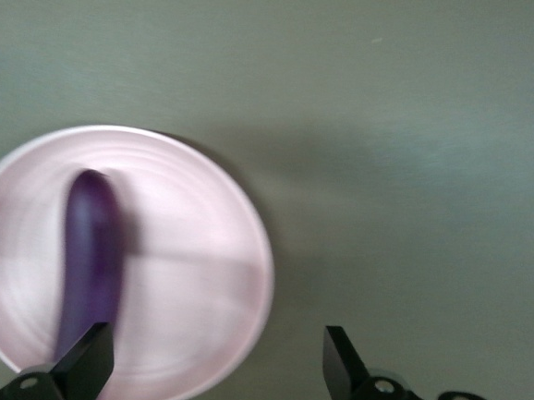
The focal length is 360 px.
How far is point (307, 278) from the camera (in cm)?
25.9
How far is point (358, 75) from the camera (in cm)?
22.8
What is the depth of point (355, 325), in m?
0.27
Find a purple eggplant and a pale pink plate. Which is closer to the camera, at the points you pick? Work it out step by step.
Purple eggplant: at (89, 257), depth ≈ 20.4 cm
Pale pink plate: at (193, 291), depth ≈ 25.0 cm
Comparison: 20.4 < 25.0
Closer: purple eggplant
